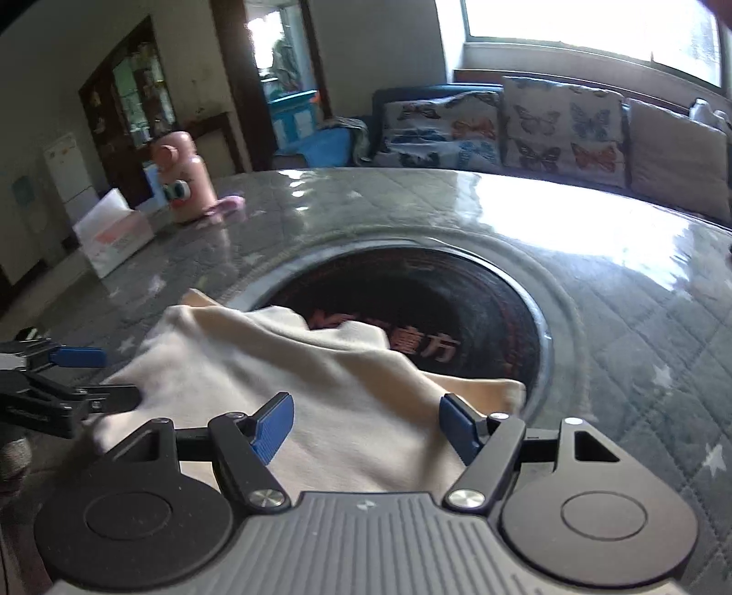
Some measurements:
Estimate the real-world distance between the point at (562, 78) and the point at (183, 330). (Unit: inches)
Approximately 92.5 inches
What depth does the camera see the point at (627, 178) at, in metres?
Approximately 1.123 metres
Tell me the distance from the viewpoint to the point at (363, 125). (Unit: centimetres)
Approximately 153.6 centimetres
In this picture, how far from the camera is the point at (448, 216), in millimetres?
Approximately 355 millimetres
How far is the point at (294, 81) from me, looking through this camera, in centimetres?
Approximately 326.9 centimetres
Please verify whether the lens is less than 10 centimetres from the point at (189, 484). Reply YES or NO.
YES
